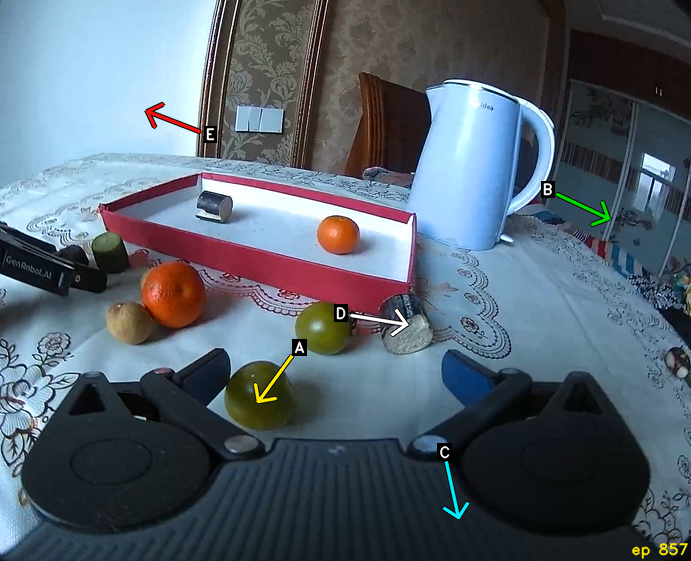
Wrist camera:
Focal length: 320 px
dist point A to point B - 369 centimetres.
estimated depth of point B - 240 centimetres.
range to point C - 4 centimetres.
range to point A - 13 centimetres.
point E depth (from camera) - 84 centimetres.
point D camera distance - 20 centimetres.
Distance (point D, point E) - 109 centimetres.
